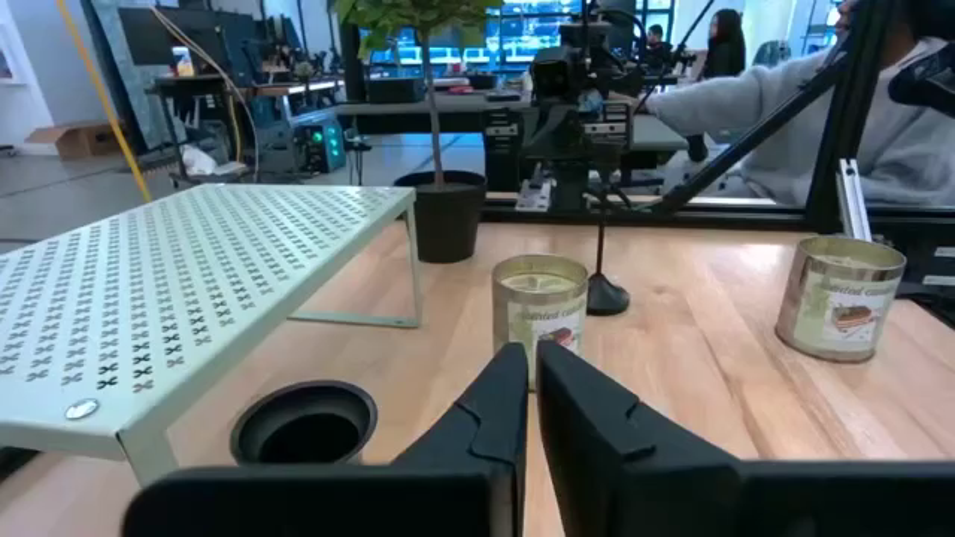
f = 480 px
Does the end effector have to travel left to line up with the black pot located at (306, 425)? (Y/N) Y
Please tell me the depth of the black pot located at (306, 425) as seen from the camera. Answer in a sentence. It's roughly 12.2 cm from the lens.
